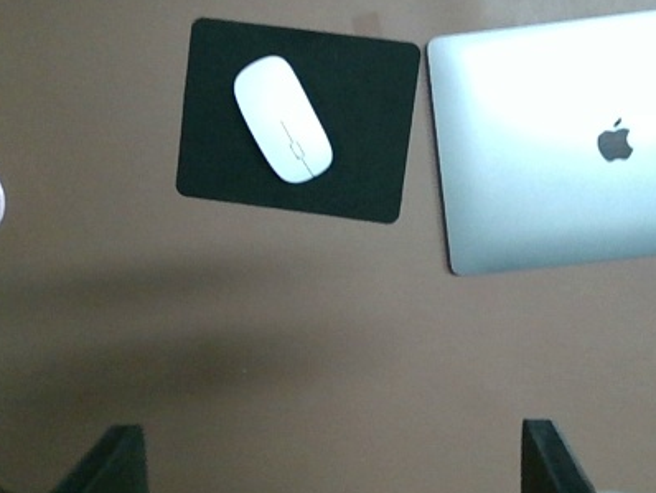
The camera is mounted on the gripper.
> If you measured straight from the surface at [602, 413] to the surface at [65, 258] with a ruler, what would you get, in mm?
Around 521 mm
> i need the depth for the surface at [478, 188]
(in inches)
Around 21.8 in
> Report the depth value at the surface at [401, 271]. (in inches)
Around 22.9 in
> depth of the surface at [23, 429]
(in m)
Around 0.661 m
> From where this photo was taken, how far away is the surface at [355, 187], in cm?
Around 57.3 cm
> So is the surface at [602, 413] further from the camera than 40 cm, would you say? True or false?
True
